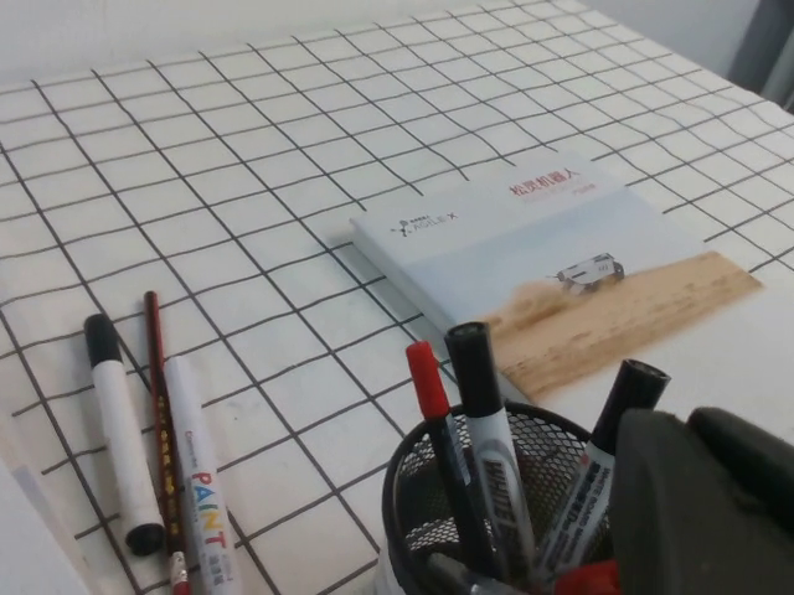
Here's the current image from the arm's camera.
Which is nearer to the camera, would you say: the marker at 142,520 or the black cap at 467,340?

The black cap, by the look of it.

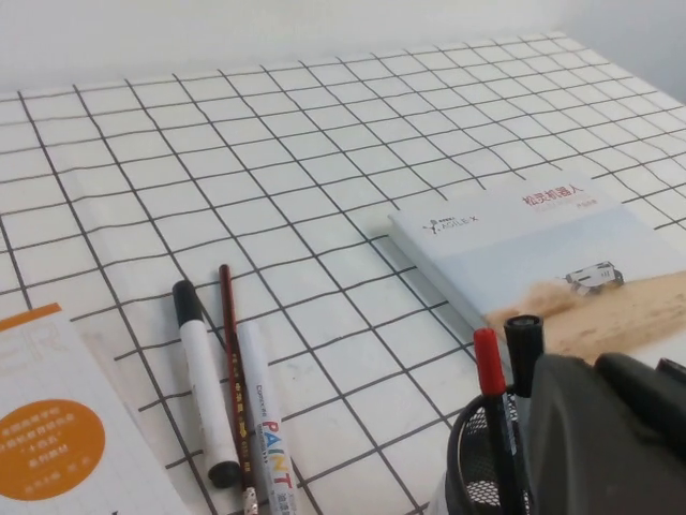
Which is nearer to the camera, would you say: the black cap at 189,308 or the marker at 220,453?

The marker, by the look of it.

